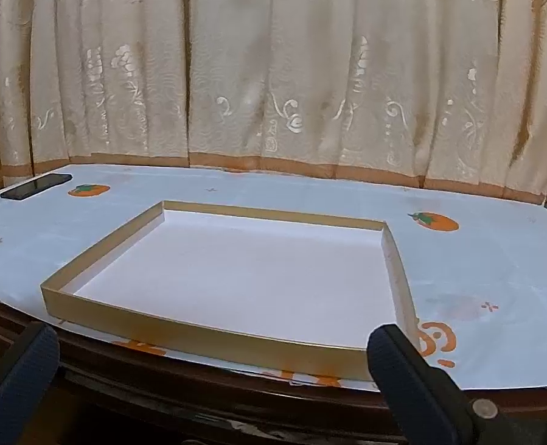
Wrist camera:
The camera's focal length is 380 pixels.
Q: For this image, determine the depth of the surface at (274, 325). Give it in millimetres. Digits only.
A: 305
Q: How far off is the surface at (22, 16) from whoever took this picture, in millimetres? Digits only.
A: 679
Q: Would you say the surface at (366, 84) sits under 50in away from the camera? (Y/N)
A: Y.
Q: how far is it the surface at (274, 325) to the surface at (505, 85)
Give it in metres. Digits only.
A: 0.667
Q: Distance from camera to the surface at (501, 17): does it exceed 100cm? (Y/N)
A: N.
